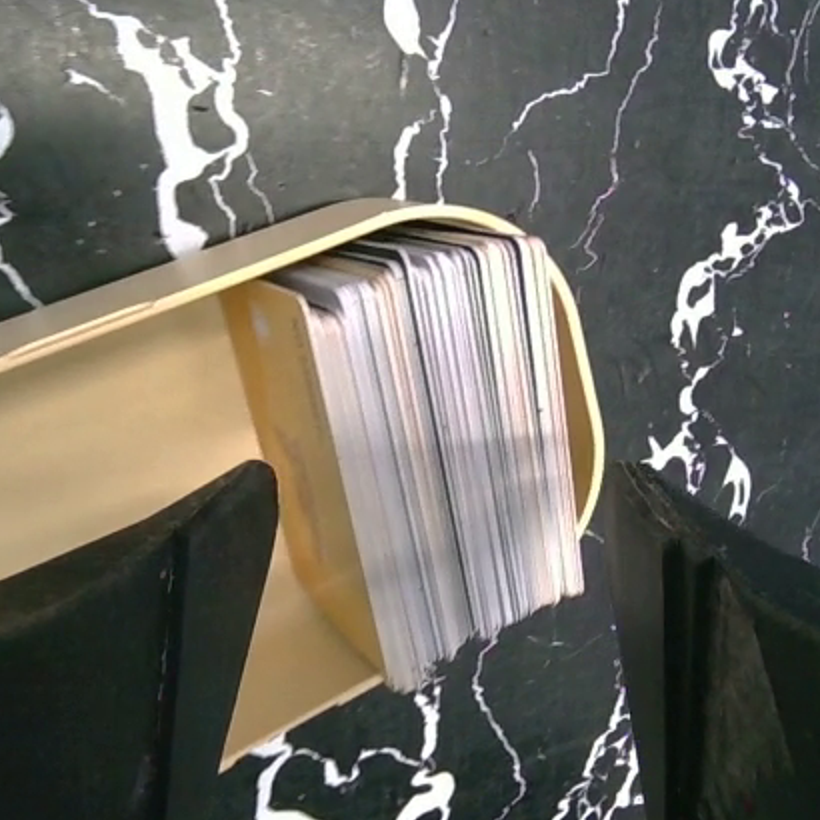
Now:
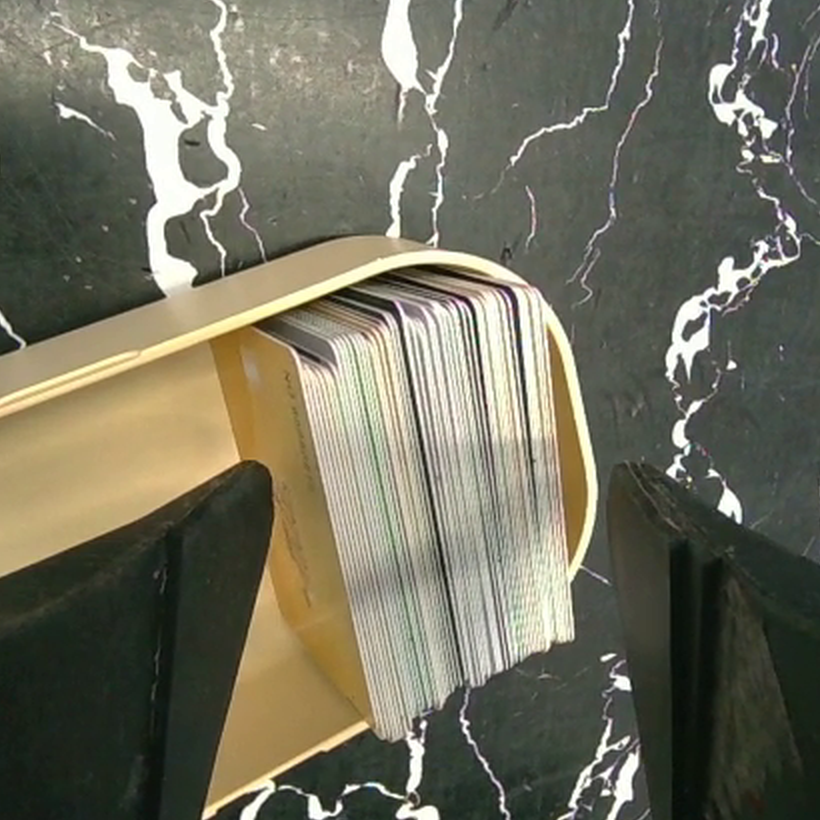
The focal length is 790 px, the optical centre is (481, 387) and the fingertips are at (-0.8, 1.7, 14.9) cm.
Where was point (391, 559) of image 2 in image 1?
[402, 516]
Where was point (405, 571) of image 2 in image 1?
[416, 526]
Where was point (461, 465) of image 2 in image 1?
[469, 416]
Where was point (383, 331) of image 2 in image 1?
[388, 279]
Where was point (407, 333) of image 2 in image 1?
[412, 281]
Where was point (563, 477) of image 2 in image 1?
[569, 427]
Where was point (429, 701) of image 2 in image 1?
[440, 651]
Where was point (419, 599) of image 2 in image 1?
[430, 554]
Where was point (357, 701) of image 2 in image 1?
[370, 656]
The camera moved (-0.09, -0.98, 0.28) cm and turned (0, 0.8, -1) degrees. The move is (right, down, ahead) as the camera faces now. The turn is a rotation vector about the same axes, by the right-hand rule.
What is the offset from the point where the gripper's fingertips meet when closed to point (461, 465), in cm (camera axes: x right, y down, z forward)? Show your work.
Same point in image 1: (469, 416)
Lens distortion: small
With the camera's turn undone = (469, 416) rotated by (0, -0.8, 1) degrees = (457, 416)
Shift in y = 416 − 465 = -49 px
Pixels from centre = 416 − 387 = 29 px
Depth = (focal length × move down − pixels from centre × move ahead) / shift = (790 × (-0.98) − 29 × 0.28) / (-49) = (-774.2 − 8.12) / (-49) = -782.32 / (-49) = 16.0 cm
Right of the camera = (x − centre x) × depth / focal length = (461 − 481) × 16.0 / 790 = -0.4 cm
Down from the camera = (y − centre y) × depth / focal length = (465 − 387) × 16.0 / 790 = 1.6 cm
From the fingertips = (right, down, depth) − fingertips = (-0.4, 1.6, 16.0) − (-0.8, 1.7, 14.9) = (0.4, -0.1, 1.1) cm
Is that point where the fingertips would close? maybe
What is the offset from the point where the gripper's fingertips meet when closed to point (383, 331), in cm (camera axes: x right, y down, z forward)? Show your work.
Same point in image 1: (388, 279)
Lens distortion: small
With the camera's turn undone = (388, 279) rotated by (0, -0.8, 1) degrees = (379, 277)
Shift in y = 277 − 331 = -54 px
Pixels from centre = 277 − 387 = -110 px
Depth = (focal length × move down − pixels from centre × move ahead) / shift = (790 × (-0.98) − (-110) × 0.28) / (-54) = (-774.2 − (-30.8)) / (-54) = -743.4 / (-54) = 13.8 cm
Right of the camera = (x − centre x) × depth / focal length = (383 − 481) × 13.8 / 790 = -1.7 cm
Down from the camera = (y − centre y) × depth / focal length = (331 − 387) × 13.8 / 790 = -1.0 cm
From the fingertips = (right, down, depth) − fingertips = (-1.7, -1.0, 13.8) − (-0.8, 1.7, 14.9) = (-0.9, -2.7, -1.1) cm
Is that point where the fingertips would close? no
